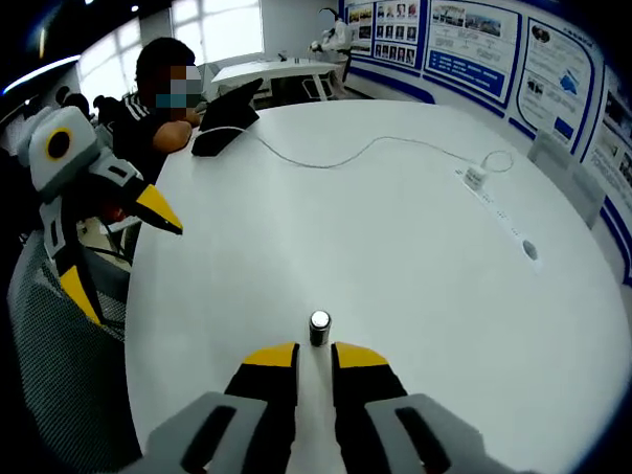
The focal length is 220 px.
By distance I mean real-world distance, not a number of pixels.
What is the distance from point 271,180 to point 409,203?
8.39 inches

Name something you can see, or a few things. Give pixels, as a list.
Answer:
- person (171,111)

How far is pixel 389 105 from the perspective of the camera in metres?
0.638

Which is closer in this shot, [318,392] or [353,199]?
[318,392]

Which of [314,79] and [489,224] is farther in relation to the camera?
[314,79]

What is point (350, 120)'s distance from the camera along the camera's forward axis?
1.661 ft

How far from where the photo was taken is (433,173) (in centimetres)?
35.8

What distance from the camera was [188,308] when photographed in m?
0.198

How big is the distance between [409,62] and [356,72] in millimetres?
1433

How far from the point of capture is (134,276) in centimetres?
21.8

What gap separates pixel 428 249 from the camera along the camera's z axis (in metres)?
0.247

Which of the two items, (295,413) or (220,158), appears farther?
(220,158)

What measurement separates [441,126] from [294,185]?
0.548m

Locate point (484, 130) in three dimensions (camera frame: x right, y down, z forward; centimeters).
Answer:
(67.7, -43.0, 61.2)

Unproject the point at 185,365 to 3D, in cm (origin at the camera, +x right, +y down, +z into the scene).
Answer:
(-12.5, 12.3, 15.8)

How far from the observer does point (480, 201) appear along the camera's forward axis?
312 millimetres

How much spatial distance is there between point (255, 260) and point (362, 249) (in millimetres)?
121

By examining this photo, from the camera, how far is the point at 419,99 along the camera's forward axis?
217.6cm
